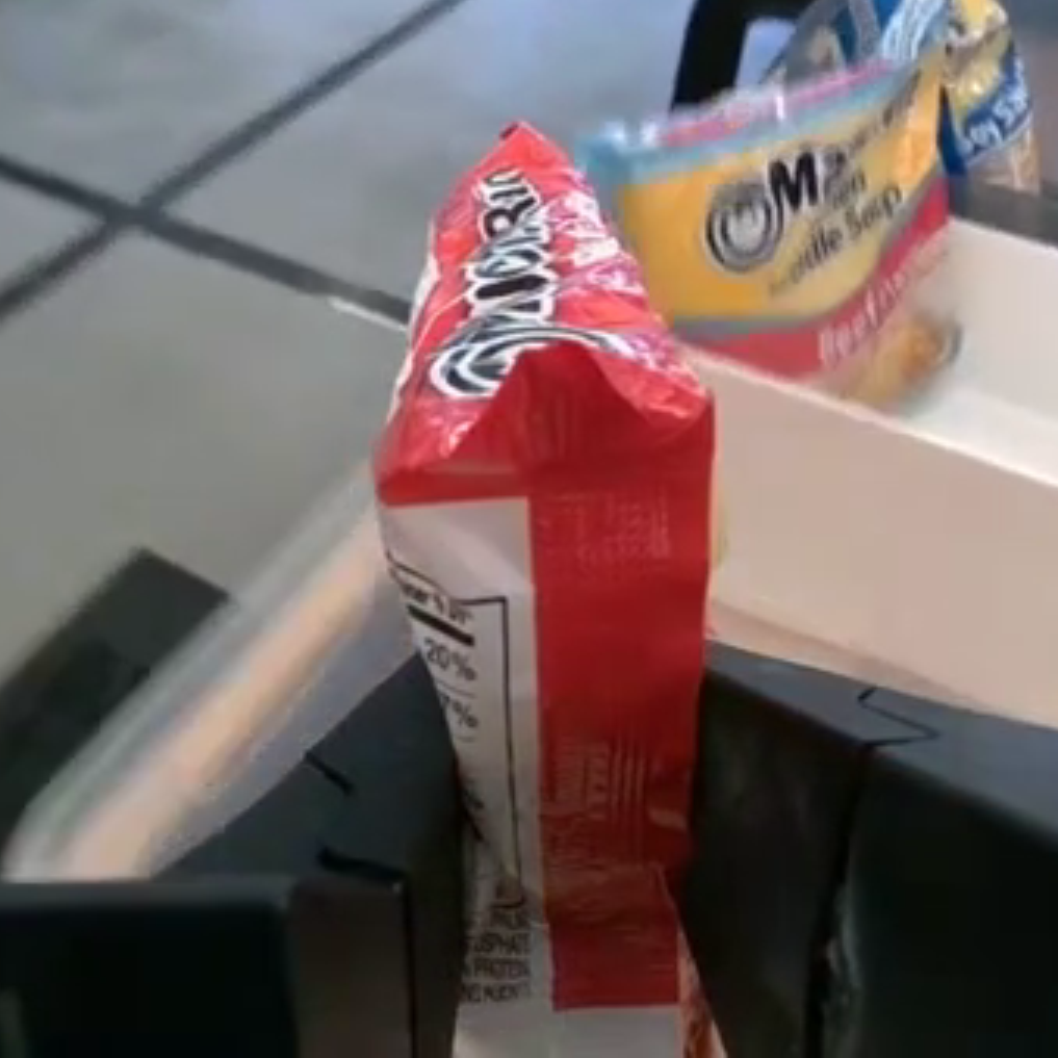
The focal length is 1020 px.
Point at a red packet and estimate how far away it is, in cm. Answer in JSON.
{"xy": [550, 610], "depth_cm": 7.7}
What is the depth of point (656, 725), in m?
0.081
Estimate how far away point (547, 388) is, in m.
0.069
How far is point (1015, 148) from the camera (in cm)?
35.6
